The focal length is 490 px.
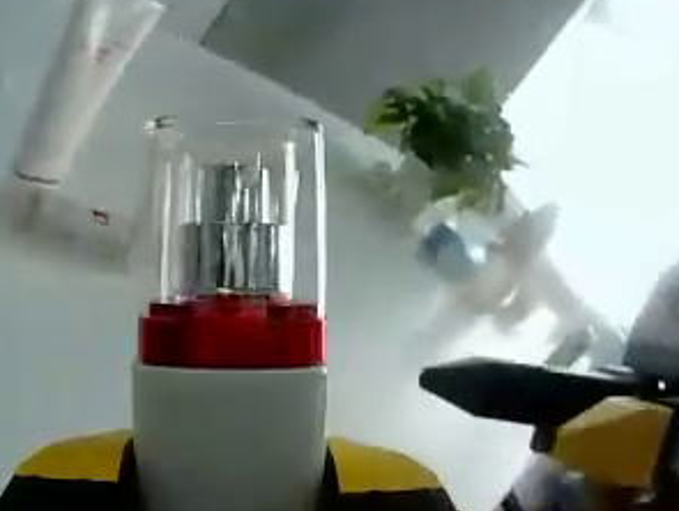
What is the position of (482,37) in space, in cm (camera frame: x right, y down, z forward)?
(82.0, -113.5, 237.7)

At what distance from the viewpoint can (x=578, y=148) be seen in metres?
2.139

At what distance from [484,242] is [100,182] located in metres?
0.820

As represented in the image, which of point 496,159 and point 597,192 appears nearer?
point 496,159

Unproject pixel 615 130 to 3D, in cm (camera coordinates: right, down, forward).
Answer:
(137.2, -55.8, 204.0)

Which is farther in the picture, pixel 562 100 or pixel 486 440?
pixel 562 100

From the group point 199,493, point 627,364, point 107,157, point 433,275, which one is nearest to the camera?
point 199,493

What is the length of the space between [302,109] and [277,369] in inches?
50.66

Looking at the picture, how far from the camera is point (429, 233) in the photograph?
109.1cm

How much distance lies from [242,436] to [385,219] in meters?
0.923

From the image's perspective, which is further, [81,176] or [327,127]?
[327,127]

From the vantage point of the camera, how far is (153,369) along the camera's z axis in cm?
8.4

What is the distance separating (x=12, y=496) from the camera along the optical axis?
6.3 cm

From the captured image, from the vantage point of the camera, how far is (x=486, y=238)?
103.6 cm

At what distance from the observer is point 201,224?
8.6 cm

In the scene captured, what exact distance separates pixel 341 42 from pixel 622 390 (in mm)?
2943

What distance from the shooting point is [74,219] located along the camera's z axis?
32.0cm

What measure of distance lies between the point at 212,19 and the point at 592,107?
219.1 centimetres

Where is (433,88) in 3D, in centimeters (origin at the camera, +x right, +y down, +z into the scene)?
(24.0, -39.2, 111.6)

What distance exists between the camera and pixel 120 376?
0.926 feet

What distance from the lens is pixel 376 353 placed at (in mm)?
544

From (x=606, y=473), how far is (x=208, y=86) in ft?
3.058

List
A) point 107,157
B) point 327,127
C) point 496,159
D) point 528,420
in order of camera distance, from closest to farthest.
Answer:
1. point 528,420
2. point 107,157
3. point 496,159
4. point 327,127
